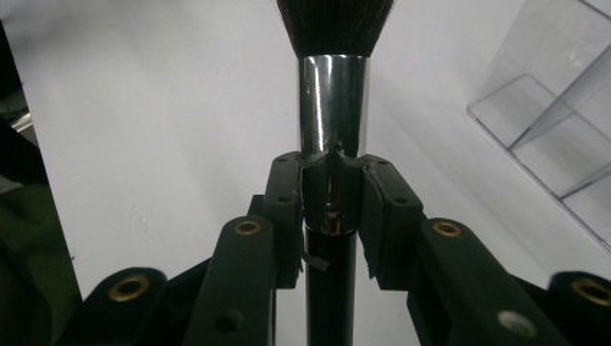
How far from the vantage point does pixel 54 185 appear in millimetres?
248

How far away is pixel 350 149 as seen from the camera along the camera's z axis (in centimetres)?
7.7

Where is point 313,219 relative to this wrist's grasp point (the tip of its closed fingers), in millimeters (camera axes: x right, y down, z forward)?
(-7, 4, -30)

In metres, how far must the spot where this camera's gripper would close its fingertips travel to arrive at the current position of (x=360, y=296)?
0.103

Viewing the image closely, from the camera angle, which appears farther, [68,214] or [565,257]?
[68,214]

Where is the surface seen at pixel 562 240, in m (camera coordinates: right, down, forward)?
(0.154, 0.039, 0.185)

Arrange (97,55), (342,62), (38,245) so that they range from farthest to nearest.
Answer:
(97,55) → (38,245) → (342,62)

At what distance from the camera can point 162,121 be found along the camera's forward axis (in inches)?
10.23

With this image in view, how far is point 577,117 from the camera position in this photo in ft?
0.501

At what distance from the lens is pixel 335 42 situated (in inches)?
2.79

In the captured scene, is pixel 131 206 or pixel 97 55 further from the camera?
pixel 97 55

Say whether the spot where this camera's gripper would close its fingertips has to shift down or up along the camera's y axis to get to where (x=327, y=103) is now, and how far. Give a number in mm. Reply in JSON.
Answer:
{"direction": "up", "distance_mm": 25}

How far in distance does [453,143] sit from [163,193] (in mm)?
213

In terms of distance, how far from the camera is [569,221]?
0.188m

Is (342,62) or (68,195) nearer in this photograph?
(342,62)

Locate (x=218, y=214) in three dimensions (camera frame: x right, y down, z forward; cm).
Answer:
(-6.1, 2.8, 22.1)

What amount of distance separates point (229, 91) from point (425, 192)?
17.4 centimetres

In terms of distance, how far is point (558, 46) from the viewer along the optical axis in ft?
0.473

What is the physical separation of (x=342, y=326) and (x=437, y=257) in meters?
0.044

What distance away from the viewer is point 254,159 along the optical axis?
0.234 metres

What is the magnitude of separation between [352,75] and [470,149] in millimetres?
175

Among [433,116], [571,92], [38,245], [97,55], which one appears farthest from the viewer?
[97,55]

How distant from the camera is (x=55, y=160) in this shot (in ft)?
0.845

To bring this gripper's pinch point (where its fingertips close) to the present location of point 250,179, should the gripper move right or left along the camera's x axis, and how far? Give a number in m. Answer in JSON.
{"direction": "left", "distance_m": 0.048}

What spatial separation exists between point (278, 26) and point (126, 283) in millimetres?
275

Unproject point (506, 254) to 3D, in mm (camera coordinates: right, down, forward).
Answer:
(121, 48, 186)

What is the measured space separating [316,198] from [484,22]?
26.4cm
